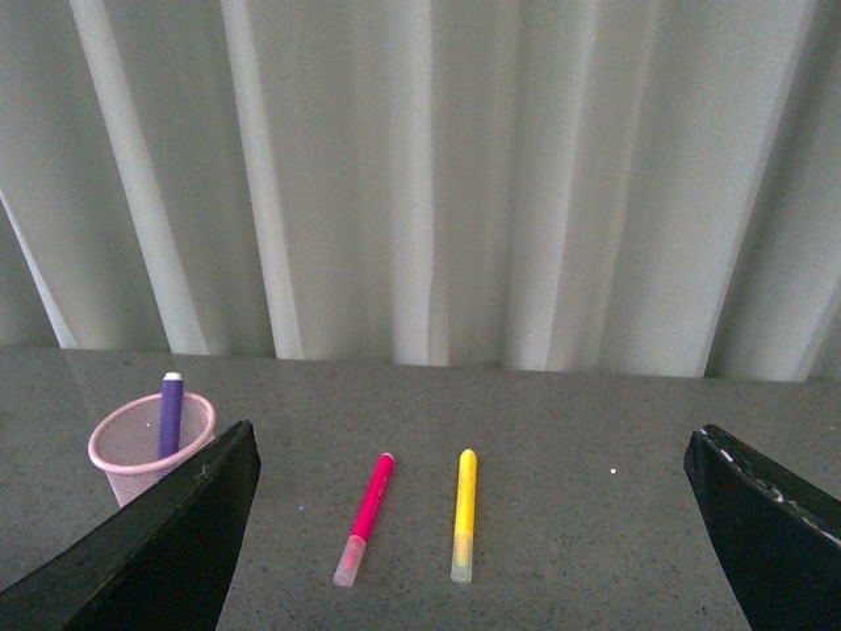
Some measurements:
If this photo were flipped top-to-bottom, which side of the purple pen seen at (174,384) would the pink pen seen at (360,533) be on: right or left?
Right
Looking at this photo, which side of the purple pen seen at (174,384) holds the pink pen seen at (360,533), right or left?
Right
